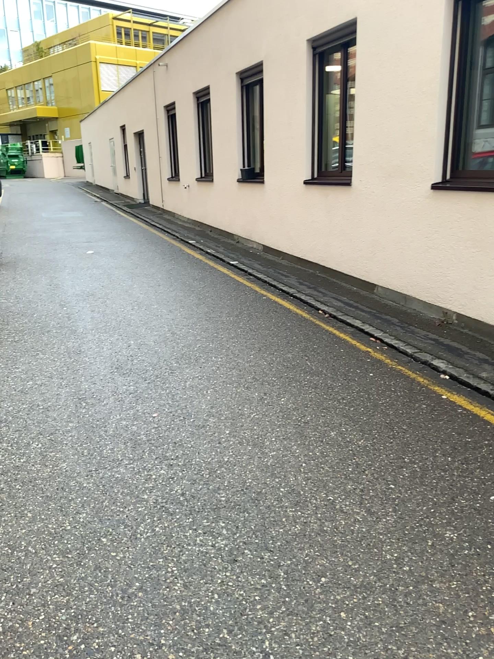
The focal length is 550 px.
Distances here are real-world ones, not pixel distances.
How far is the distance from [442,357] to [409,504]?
2103 mm

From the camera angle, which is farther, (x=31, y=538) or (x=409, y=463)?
(x=409, y=463)

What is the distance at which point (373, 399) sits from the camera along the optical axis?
3695 millimetres

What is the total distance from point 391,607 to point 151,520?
1.05 metres

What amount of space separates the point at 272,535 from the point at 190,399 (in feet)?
4.75

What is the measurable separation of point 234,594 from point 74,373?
2430mm

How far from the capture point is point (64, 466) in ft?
9.25

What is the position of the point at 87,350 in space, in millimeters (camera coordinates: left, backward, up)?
(1294, -4469, -227)

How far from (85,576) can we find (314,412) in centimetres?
179

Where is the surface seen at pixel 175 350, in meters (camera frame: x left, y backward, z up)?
(0.59, -4.52, -0.23)

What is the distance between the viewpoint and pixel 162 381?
3.91 meters

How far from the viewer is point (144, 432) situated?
3180mm

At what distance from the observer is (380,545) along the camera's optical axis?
89.1 inches

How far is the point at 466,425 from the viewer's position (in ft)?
10.9

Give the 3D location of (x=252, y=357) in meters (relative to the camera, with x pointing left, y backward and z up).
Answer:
(-0.05, -4.40, -0.29)

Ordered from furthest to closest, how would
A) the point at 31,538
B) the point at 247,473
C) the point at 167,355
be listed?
the point at 167,355
the point at 247,473
the point at 31,538

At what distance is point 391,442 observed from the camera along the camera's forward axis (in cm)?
310

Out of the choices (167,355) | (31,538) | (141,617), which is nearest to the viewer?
(141,617)

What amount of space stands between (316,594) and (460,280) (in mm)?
3609

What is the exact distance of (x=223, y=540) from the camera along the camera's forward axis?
7.50 feet

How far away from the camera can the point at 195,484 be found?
2.69 meters
